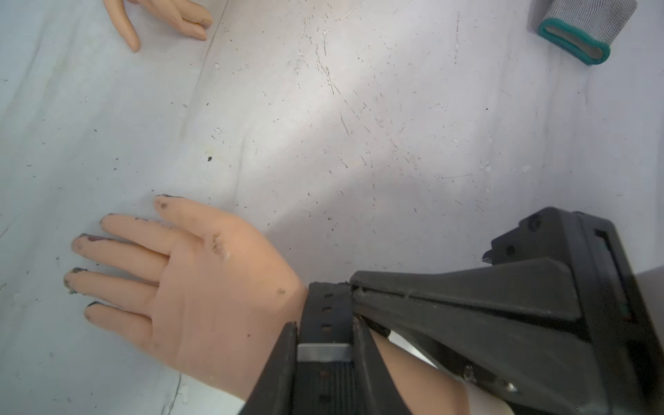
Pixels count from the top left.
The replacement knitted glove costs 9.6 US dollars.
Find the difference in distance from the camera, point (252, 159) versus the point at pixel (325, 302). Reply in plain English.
Point (252, 159) is 8.9 cm farther back.
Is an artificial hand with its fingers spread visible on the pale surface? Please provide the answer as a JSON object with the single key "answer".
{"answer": "yes"}
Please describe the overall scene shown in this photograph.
An artificial, skin-toned hand and forearm rest on a pale surface marked with dark scratches, with black mechanical parts and a black strap-like item near the wrist. Part of another skin-toned hand appears at the upper left. A grey knitted item with a teal edge lies at the upper right.
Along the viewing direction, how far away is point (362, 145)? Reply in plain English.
19.8 cm or so.
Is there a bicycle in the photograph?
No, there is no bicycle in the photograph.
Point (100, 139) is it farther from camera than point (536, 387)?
yes
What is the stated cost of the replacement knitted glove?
The stated cost of the replacement knitted glove is 9.6 US dollars.
